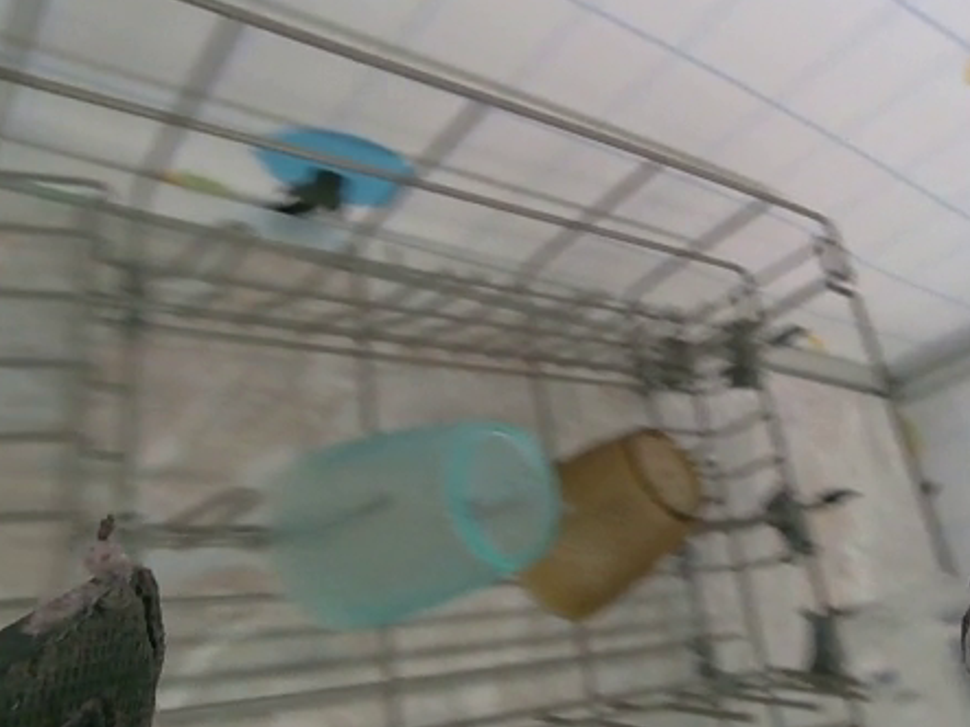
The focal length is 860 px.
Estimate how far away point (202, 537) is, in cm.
35.7
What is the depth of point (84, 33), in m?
0.38
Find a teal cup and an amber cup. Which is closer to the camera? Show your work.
Teal cup: at (399, 515), depth ≈ 30.1 cm
Amber cup: at (620, 515), depth ≈ 37.7 cm
Comparison: 30.1 < 37.7
Closer: teal cup
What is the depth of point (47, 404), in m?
0.35
